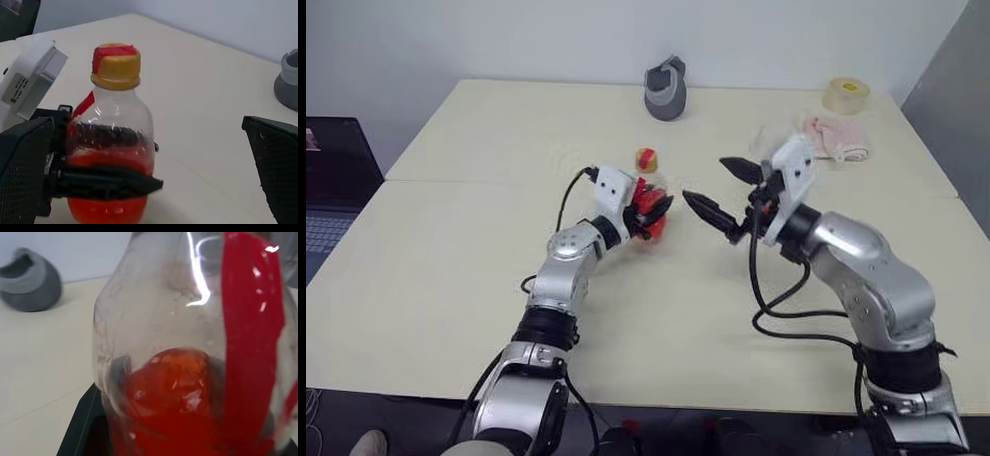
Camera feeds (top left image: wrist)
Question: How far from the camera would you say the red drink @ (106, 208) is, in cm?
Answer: 19.9 cm from the camera.

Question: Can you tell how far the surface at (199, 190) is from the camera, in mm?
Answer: I'd estimate 315 mm.

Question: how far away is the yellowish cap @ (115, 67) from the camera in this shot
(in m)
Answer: About 0.163 m.

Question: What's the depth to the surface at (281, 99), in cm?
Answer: Depth: 47.2 cm.

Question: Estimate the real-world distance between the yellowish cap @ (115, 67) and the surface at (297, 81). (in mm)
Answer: Estimated: 369 mm.

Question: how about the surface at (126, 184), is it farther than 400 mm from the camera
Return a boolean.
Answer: False

